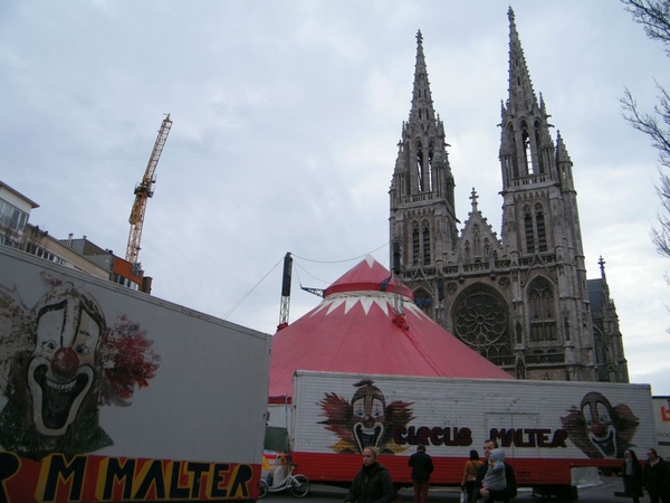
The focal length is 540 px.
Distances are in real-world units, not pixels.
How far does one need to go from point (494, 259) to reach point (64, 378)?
38.0 meters

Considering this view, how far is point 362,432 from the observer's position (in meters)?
12.8

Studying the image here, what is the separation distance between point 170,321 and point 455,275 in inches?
1422

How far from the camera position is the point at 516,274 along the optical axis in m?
39.2

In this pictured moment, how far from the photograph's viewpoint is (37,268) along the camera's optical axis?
5551mm

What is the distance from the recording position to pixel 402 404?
12969 millimetres

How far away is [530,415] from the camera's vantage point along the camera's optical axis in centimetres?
1309

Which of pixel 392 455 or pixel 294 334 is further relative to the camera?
pixel 294 334

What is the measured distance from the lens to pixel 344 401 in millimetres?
12859

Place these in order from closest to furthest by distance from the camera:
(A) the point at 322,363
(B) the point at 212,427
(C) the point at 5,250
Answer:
(C) the point at 5,250 → (B) the point at 212,427 → (A) the point at 322,363

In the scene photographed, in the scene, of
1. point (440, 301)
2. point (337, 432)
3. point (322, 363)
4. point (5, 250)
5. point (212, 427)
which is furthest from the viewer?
point (440, 301)

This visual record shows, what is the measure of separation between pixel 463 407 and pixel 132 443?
350 inches

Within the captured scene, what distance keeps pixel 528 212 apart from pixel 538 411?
3073cm

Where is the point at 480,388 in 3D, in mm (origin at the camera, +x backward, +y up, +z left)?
(-13219, -3366, -3586)

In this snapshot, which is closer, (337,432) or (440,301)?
(337,432)

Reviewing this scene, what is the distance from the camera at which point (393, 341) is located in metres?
19.7

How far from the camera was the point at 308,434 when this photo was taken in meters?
12.7

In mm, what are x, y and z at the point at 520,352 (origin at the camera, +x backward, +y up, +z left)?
(-36906, -6942, -12773)

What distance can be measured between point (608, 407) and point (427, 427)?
4.76 metres

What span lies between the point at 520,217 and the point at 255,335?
3674 cm

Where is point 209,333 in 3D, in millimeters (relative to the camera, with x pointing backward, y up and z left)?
(-7426, -1134, 1736)

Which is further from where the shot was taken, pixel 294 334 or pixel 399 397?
pixel 294 334

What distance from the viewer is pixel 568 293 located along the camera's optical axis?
122 feet
